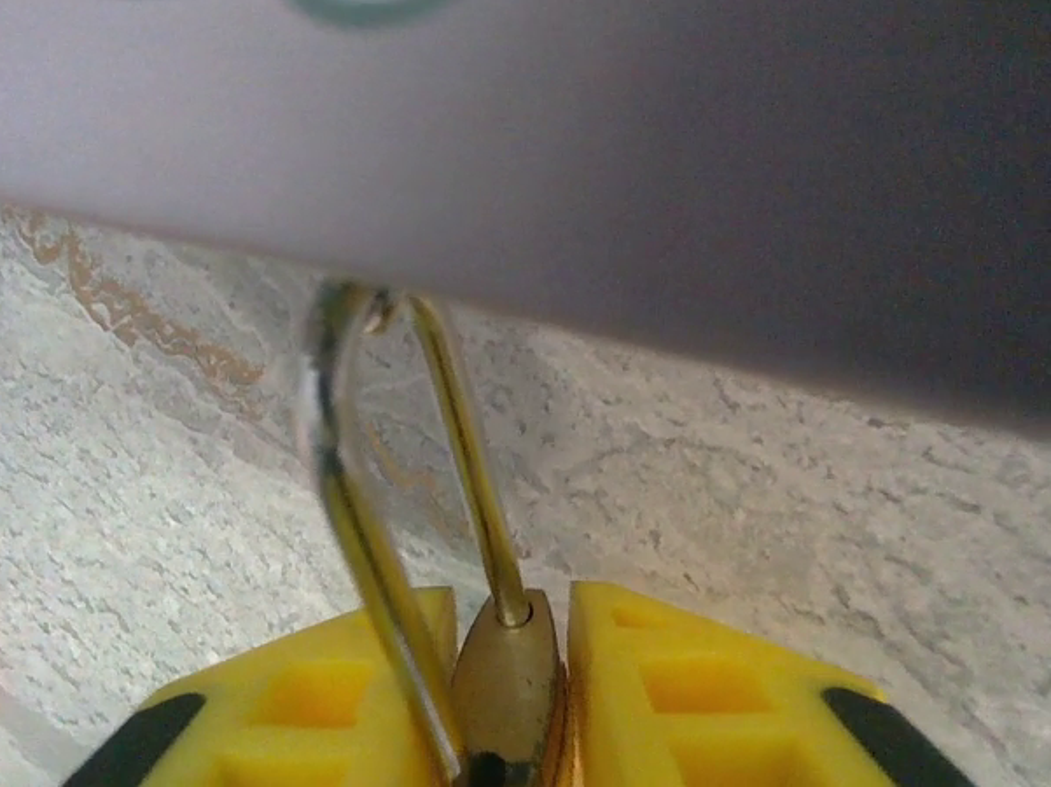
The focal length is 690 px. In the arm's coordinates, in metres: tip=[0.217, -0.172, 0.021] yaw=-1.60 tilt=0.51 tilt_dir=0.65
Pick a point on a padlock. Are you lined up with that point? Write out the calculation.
Padlock: pixel (508, 656)
Where the gripper would land: (509, 626)
Gap right in the picture ≈ 0.003 m
Gap up in the picture ≈ 0.001 m
Picture right, in the arm's axes = (cos(yaw), sin(yaw)) = (cos(-1.60), sin(-1.60)) = (-0.029, -1.000)
Picture up, in the arm's axes = (-sin(yaw), cos(yaw)) = (1.000, -0.029)
Move = gap right × picture right + gap up × picture up = 0.003 × (-0.029, -1.000) + 0.001 × (1.000, -0.029) = (0.001, -0.003) m
Goal = tip + move = (0.217, -0.172) + (0.001, -0.003) = (0.218, -0.175) m
Length of the move = √(0.001² + (-0.003)²) = 0.003 m
Lined up (within 0.02 m)? 0.003 < 0.02, so yes
